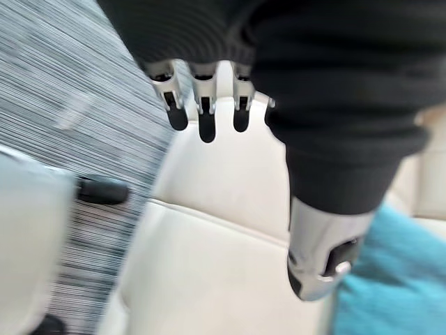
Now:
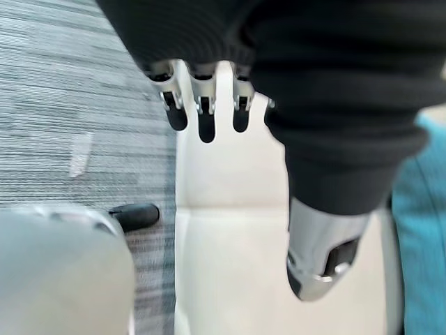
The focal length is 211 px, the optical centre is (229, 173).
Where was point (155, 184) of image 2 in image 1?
[136, 167]
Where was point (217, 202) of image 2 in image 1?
[199, 202]
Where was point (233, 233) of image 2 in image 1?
[204, 235]
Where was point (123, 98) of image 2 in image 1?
[138, 77]
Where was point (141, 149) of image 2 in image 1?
[136, 129]
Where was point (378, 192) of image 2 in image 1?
on the gripper
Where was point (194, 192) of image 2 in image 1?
[181, 186]
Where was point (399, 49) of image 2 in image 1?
on the gripper
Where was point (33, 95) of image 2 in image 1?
[51, 37]
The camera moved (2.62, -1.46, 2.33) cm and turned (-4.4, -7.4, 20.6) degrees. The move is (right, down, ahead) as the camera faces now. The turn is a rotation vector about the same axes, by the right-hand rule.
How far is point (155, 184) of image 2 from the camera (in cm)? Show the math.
In image 1: (136, 167)
Lens distortion: small
With the camera's turn undone = (136, 167) rotated by (4.4, 7.4, -20.6) degrees = (167, 179)
Shift in x = 167 - 155 = 12 px
Pixels from centre = 167 - 229 = -62 px
Depth = (focal length × move right - pixels from centre × move ahead) / shift = (211 × 2.62 - (-62) × 2.33) / 12 = (552.82 - (-144.46)) / 12 = 697.28 / 12 = 58.1 cm
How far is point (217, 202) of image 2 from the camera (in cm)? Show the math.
In image 1: (199, 202)
Lens distortion: small
With the camera's turn undone = (199, 202) rotated by (4.4, 7.4, -20.6) degrees = (235, 190)
Shift in x = 235 - 217 = 18 px
Pixels from centre = 235 - 229 = 6 px
Depth = (focal length × move right - pixels from centre × move ahead) / shift = (211 × 2.62 - 6 × 2.33) / 18 = (552.82 - 13.98) / 18 = 538.84 / 18 = 29.9 cm
